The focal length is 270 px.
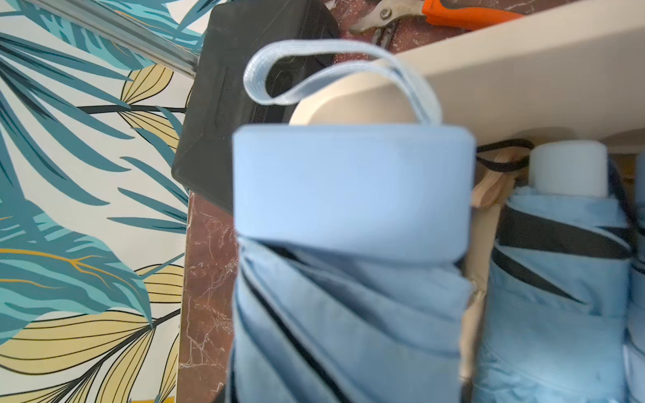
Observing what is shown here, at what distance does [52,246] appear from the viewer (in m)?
0.410

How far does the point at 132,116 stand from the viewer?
50.0 centimetres

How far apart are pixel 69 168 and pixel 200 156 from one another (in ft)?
0.781

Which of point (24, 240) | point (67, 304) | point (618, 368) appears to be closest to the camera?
point (618, 368)

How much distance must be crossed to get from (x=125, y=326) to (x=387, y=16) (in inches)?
22.37

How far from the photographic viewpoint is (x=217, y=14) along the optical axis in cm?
36.2

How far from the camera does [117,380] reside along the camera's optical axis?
0.460 metres

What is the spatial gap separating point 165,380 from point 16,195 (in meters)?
0.355

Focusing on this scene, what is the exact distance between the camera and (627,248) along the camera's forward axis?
10.7 centimetres

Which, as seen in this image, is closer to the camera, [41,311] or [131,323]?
[41,311]

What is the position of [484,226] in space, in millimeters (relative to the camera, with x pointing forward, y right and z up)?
(150, 91, -13)

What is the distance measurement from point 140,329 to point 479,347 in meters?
0.540

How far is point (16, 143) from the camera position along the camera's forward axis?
1.276 feet

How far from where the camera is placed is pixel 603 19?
7.0 centimetres

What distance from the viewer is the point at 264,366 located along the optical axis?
0.057m

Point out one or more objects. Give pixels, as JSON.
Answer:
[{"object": "light-blue umbrella", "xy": [351, 232]}]

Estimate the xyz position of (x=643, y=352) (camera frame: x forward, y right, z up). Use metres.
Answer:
(0.099, 0.123, -0.054)

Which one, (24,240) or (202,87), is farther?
(24,240)
